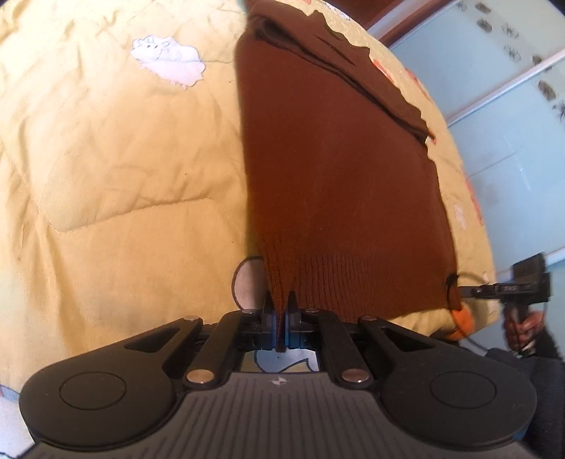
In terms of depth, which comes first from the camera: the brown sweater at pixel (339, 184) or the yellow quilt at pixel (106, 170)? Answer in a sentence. Of the two, the brown sweater at pixel (339, 184) and the yellow quilt at pixel (106, 170), the one nearest the camera is the yellow quilt.
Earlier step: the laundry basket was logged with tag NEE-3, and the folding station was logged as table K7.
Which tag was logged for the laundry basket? The laundry basket was logged with tag NEE-3.
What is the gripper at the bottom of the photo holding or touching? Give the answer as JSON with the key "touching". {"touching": "corner of the brown garment"}
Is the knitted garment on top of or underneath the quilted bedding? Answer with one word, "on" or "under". On
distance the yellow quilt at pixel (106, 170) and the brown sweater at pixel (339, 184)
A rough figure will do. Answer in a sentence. Going straight from the yellow quilt at pixel (106, 170) to the brown sweater at pixel (339, 184) covers 188 millimeters.
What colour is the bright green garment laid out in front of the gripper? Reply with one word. Brown
